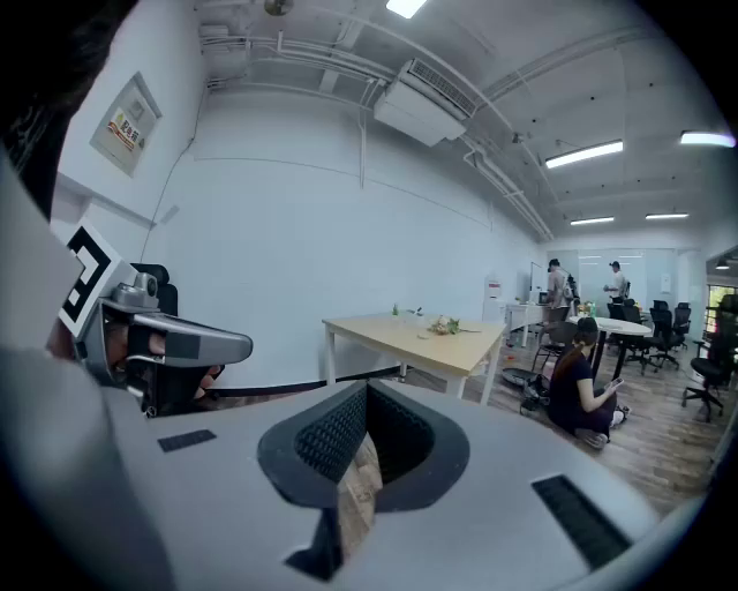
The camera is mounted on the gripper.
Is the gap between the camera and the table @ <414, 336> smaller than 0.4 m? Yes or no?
No.
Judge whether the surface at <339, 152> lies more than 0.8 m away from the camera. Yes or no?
Yes.
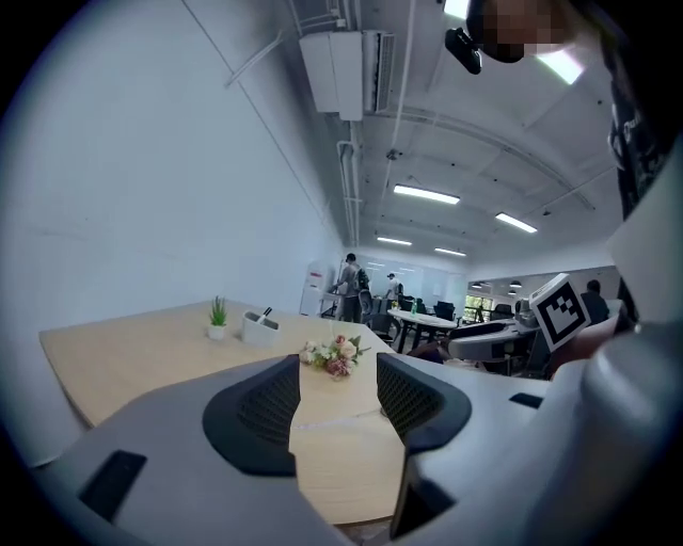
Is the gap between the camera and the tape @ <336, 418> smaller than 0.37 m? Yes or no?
Yes.
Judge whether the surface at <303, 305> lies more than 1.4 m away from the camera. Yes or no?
Yes.
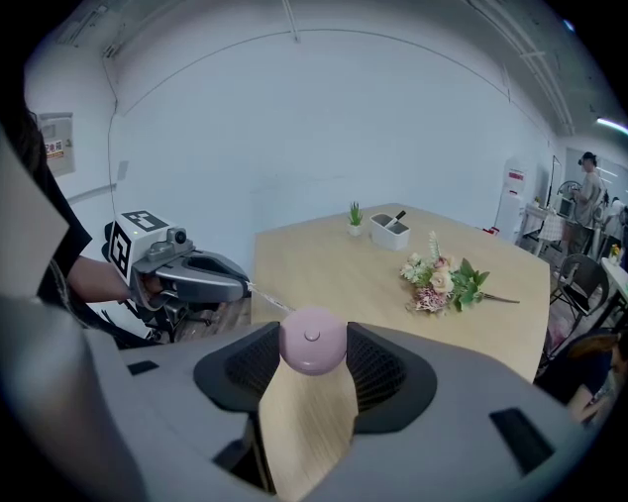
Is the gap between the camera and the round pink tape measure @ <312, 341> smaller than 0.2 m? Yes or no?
Yes.
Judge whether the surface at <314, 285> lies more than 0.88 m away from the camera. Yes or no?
No.
